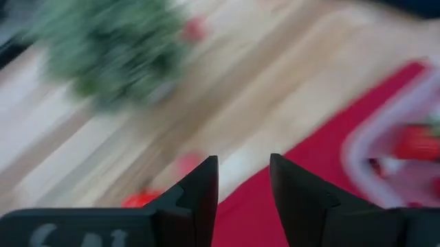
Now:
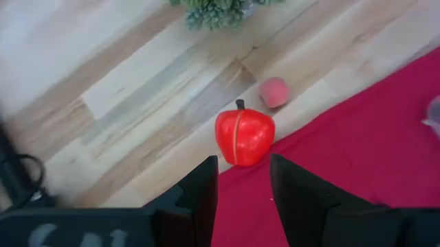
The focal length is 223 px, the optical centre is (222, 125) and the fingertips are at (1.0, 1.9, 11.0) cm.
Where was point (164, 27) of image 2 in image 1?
[90, 117]
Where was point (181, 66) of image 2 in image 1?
[106, 150]
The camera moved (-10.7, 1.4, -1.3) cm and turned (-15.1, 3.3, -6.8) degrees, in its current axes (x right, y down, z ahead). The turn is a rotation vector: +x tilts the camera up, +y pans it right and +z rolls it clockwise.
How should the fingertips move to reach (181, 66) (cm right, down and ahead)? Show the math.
Match in image 1: (106, 150)
Lens distortion: small
Without the rotation = (106, 150) rotated by (15.1, -3.3, 6.8) degrees = (89, 75)
Disparity in x = 89 - 181 = -92 px
Pixels from centre = 89 - 222 = -133 px
Depth = (focal length * move right - pixels from centre * move ahead) / disparity = (223 * (-10.7) - (-133) * (-1.3)) / (-92) = (-2386.1 - 172.9) / (-92) = -2559 / (-92) = 27.8 cm
Right of the camera = (x - centre x) * depth / focal length = (181 - 222) * 27.8 / 223 = -5.1 cm
Down from the camera = (y - centre y) * depth / focal length = (66 - 125) * 27.8 / 223 = -7.4 cm
From the fingertips = (right, down, depth) - fingertips = (-5.1, -7.4, 27.8) - (1.0, 1.9, 11.0) = (-6.1, -9.3, 16.8) cm
Would closing now pinch that exact spot? no
